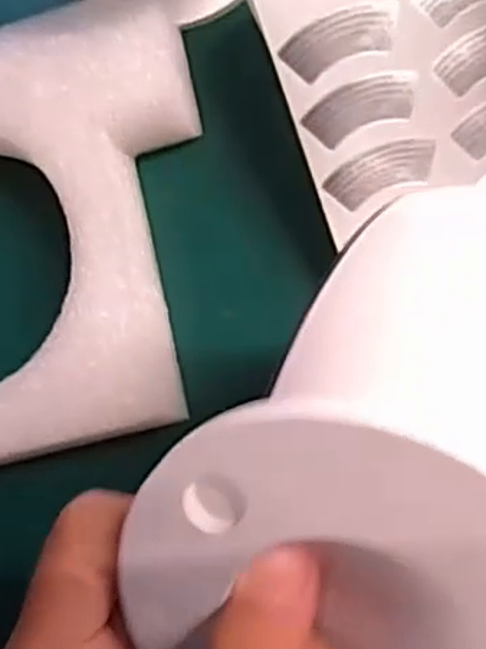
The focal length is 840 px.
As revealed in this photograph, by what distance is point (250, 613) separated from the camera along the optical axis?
0.480 feet

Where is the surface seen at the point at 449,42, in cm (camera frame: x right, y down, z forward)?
(6.6, -8.8, 28.7)

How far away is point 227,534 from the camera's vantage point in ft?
0.469

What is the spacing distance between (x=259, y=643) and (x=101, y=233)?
189mm

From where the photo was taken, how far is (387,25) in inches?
11.22

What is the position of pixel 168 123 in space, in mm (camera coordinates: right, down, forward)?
(-27, -72, 327)

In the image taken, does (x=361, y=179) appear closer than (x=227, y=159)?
Yes

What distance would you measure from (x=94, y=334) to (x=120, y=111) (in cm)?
7.8

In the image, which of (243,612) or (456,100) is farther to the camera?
(456,100)

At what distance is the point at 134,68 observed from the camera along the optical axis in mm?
320

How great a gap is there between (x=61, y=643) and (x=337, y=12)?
21.1 cm

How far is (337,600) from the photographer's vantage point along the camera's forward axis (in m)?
0.160

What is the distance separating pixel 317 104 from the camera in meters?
0.290

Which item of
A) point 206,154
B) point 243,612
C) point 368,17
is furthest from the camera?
point 206,154

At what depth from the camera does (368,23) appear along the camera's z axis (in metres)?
0.285

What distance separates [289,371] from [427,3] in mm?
168

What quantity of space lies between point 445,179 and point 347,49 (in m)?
0.052

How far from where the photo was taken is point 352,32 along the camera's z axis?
286 mm

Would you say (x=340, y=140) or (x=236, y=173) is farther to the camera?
(x=236, y=173)

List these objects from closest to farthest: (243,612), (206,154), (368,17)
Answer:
(243,612), (368,17), (206,154)

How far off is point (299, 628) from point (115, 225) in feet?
0.621

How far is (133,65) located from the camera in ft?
1.049

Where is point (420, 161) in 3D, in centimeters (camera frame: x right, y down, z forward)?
(6.0, -5.3, 29.5)
